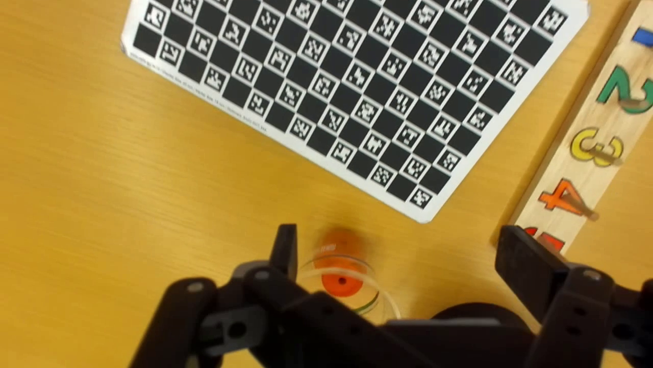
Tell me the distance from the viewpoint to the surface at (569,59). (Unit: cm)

29.0cm

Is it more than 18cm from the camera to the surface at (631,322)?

no

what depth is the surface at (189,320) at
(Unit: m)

0.094m

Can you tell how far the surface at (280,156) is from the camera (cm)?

33.0cm

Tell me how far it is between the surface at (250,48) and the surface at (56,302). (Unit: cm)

34.4cm

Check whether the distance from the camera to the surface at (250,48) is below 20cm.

no

